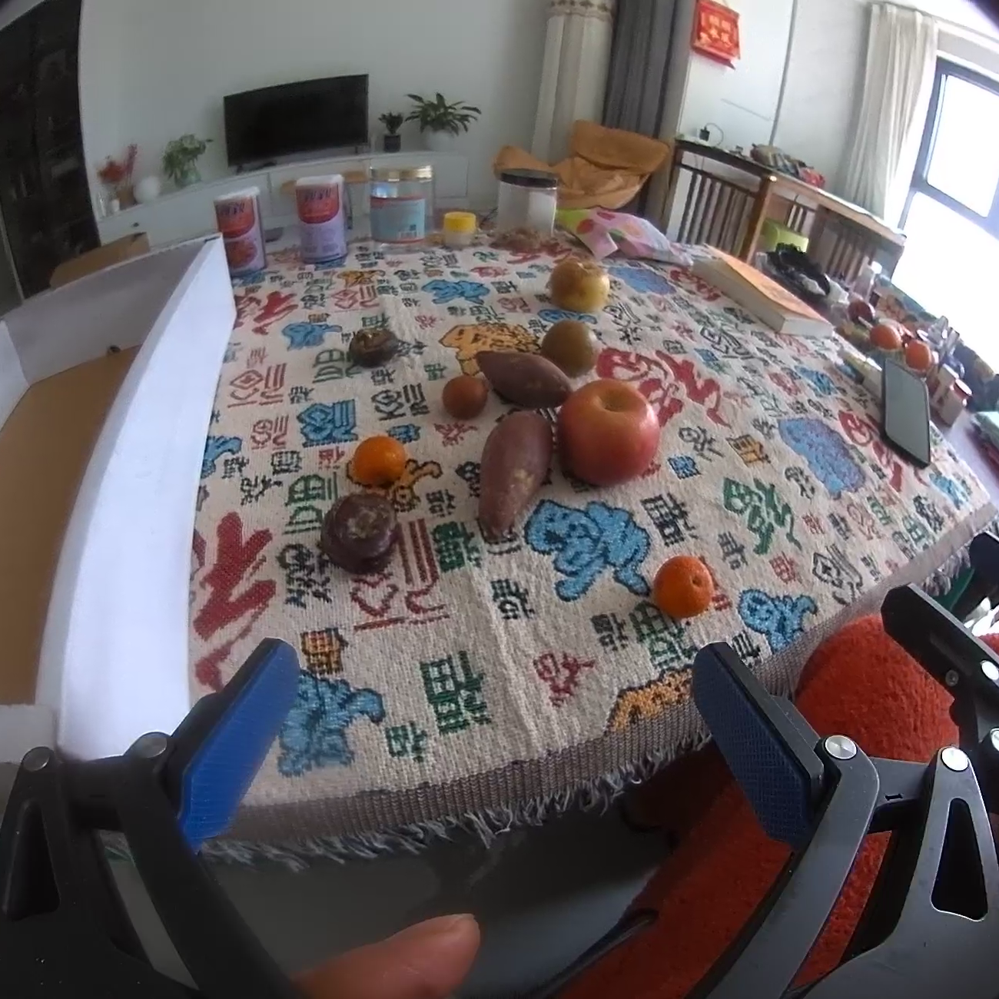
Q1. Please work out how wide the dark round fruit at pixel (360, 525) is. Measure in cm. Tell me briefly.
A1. Roughly 4.0 centimeters.

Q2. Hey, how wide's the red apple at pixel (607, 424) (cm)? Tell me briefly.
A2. 6.3 centimeters, roughly.

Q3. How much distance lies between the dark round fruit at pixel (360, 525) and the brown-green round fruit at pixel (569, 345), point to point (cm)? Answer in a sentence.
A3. My estimate is 22.9 centimeters.

